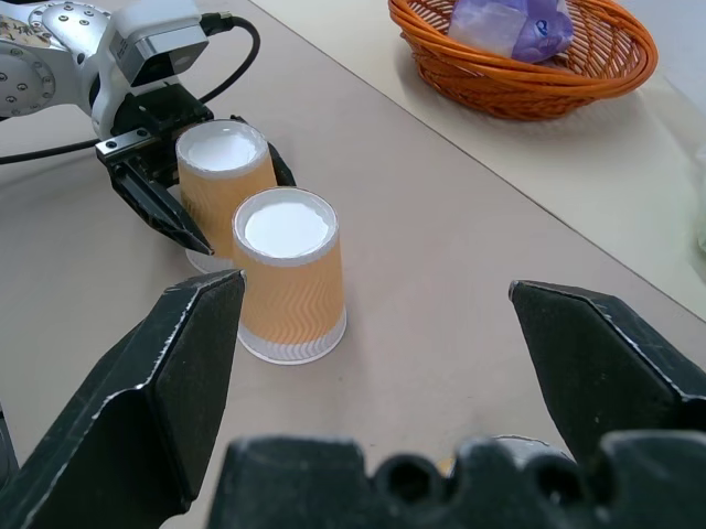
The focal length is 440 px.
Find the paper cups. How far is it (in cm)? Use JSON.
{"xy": [285, 276], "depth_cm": 21.3}
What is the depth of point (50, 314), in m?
0.26
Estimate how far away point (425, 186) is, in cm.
37.7
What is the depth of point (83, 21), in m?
0.28
